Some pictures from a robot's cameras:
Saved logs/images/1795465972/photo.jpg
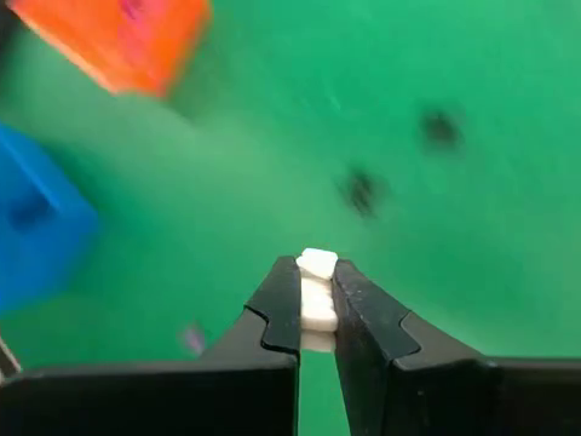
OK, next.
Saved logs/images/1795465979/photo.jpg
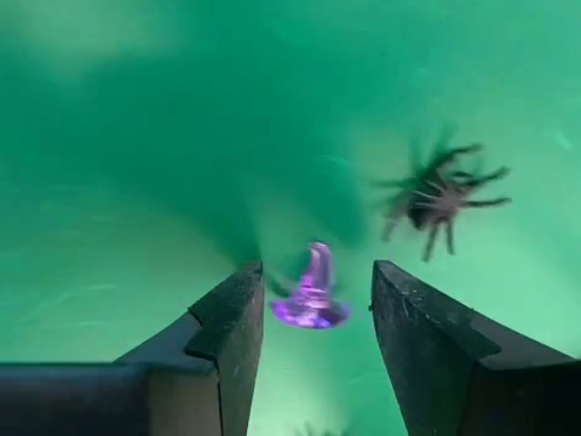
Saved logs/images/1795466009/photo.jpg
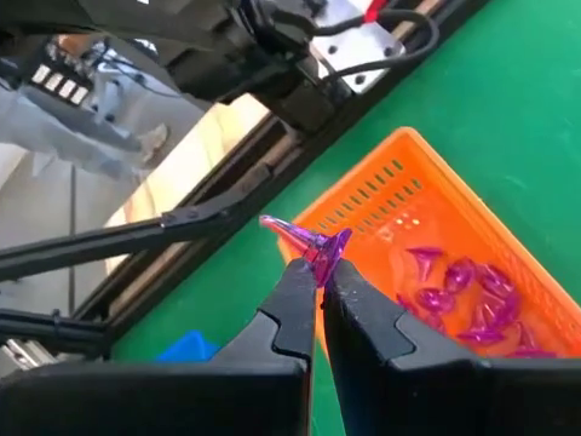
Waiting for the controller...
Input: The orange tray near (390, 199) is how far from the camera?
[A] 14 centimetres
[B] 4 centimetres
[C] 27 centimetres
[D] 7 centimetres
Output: C
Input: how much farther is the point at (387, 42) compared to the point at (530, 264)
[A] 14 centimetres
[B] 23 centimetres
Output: A
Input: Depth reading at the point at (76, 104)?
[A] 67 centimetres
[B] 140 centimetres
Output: B
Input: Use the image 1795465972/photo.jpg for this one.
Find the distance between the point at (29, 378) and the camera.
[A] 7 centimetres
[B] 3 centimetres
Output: B
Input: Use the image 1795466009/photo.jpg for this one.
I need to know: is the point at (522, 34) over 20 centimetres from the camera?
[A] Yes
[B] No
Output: A
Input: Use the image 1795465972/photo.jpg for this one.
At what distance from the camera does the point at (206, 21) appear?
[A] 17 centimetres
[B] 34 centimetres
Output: B
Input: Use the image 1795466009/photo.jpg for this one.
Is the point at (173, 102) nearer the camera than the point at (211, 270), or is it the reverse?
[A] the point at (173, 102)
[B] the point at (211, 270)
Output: B
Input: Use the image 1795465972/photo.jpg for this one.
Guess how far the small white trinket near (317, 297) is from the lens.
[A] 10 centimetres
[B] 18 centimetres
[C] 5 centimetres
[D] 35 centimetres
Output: A
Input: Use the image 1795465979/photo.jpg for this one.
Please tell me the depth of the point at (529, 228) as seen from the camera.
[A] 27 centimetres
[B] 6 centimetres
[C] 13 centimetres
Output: C
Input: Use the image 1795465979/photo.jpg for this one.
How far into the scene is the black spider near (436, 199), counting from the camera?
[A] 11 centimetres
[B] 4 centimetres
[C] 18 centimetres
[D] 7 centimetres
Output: A
